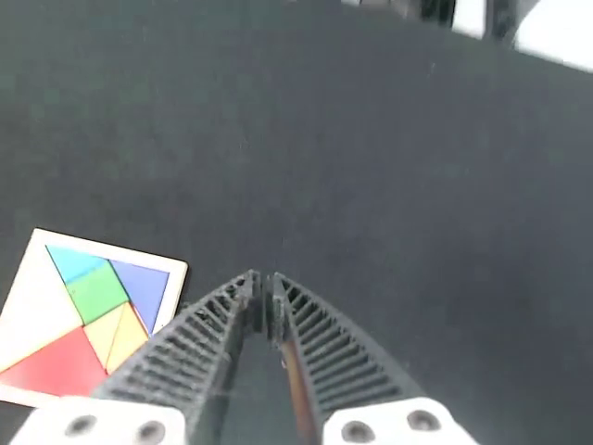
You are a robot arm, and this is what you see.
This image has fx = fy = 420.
Q: In three-dimensional space, how far apart are the tray at column 29, row 277 and the point at column 490, row 134, in inches? Format: JSON
A: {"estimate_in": 15.6}
Q: Estimate the distance between the camera and the tray at column 29, row 277. Give it in inches. Format: JSON
A: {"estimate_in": 12.6}
Q: Okay, the point at column 277, row 86 versus the point at column 31, row 304: which one's closer to the camera? Format: JSON
A: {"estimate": "point at column 31, row 304"}
Q: How much larger is the depth of the point at column 490, row 134 than that of the point at column 484, row 414, in inches? Format: JSON
A: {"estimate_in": 2.0}
Q: what is distance of the point at column 439, row 69 to the camera
Give it in inches. Format: JSON
A: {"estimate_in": 15.2}
Q: Work out how far the point at column 555, row 197 is from the camera's viewpoint. Give it in inches. Format: JSON
A: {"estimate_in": 14.4}
